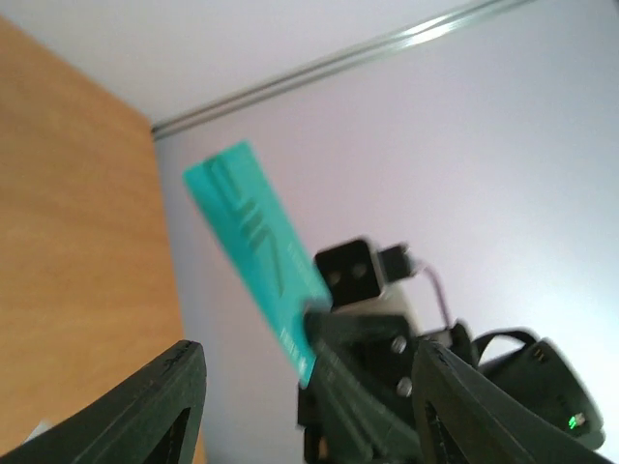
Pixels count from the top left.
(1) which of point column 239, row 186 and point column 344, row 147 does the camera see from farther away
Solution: Point column 344, row 147 is the farther one.
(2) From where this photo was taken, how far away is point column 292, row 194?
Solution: Close to 30.2 inches.
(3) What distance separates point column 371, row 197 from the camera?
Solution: Roughly 28.7 inches from the viewpoint.
